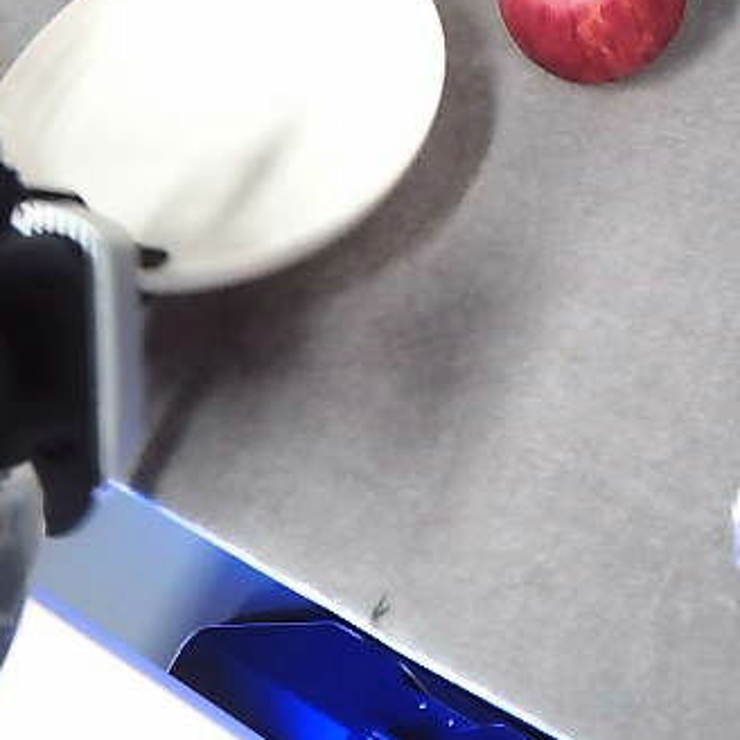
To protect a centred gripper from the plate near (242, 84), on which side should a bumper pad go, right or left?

left

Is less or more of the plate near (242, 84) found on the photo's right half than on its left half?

less

